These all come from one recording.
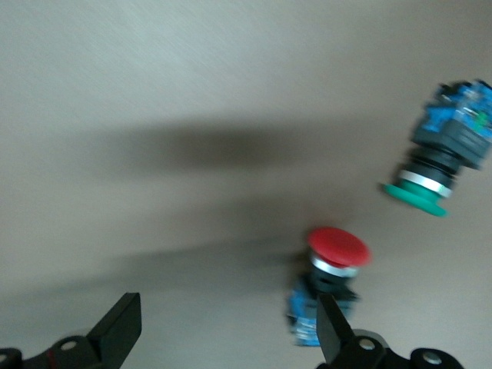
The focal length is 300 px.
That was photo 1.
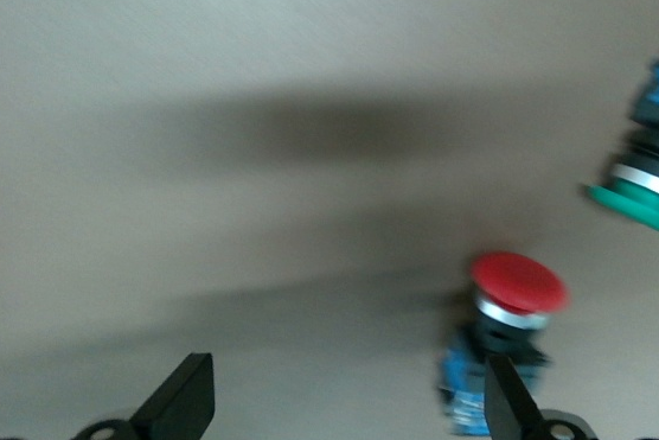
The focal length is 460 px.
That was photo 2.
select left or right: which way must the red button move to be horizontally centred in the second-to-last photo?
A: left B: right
A
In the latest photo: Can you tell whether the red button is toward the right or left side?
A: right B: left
A
